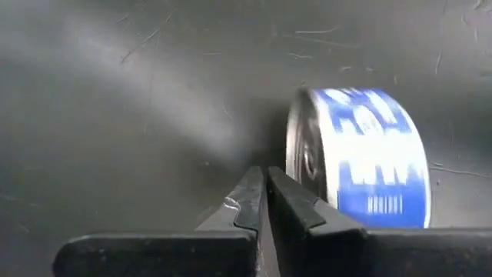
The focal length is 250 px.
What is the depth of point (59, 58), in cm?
17.3
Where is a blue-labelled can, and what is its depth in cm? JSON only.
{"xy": [356, 155], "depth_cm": 9.3}
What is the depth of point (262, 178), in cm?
9.1
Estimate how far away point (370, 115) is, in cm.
10.1
